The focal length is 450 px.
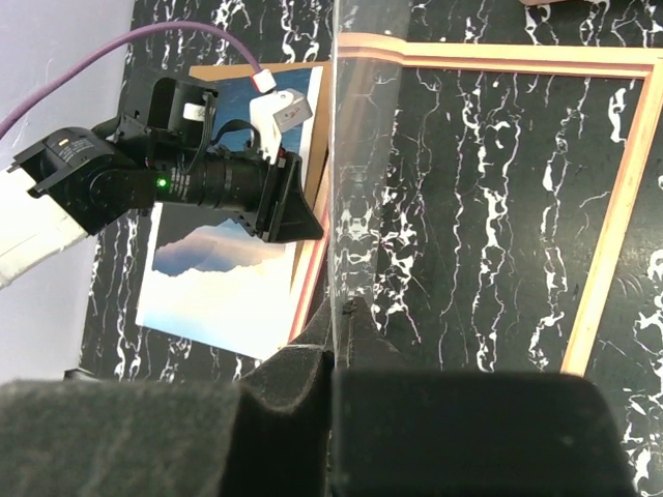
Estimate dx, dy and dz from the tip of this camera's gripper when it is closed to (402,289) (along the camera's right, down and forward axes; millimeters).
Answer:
(77, 27, 355)

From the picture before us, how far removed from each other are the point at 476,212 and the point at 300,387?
0.429m

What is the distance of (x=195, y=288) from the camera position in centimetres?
68.3

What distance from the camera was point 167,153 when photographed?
41.4 cm

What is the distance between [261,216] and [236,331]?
21.8 centimetres

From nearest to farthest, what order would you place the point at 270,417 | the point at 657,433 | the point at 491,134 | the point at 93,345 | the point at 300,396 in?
the point at 270,417 < the point at 300,396 < the point at 657,433 < the point at 491,134 < the point at 93,345

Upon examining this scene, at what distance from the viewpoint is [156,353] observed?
2.351ft

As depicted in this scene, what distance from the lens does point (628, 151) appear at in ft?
1.297

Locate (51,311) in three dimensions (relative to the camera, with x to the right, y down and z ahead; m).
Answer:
(-0.478, 0.108, 0.801)

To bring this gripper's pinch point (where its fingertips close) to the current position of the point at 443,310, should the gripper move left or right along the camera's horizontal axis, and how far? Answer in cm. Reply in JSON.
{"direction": "right", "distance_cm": 11.7}

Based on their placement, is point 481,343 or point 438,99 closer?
point 481,343

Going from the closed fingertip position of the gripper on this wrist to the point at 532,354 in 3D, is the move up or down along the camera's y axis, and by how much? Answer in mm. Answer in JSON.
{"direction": "down", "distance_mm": 84}

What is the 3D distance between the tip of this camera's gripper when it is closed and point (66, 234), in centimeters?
30.5

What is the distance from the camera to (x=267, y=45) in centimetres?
66.6

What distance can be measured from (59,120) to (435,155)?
0.653 meters

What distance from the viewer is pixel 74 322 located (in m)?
0.833

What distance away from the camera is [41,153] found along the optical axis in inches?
14.54

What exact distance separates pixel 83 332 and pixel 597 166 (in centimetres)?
84.3

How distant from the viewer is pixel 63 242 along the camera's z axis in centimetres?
36.9

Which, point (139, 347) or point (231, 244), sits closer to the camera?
point (231, 244)

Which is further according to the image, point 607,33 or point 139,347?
point 139,347

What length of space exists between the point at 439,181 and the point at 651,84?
217 mm

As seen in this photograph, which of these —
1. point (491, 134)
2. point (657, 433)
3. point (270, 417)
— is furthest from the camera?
point (491, 134)

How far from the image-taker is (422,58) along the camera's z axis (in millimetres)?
521

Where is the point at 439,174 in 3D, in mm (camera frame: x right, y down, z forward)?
(122, -83, 495)

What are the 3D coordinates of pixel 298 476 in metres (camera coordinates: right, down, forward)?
(-0.004, 0.030, 0.059)

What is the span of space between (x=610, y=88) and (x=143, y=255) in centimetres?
69.5
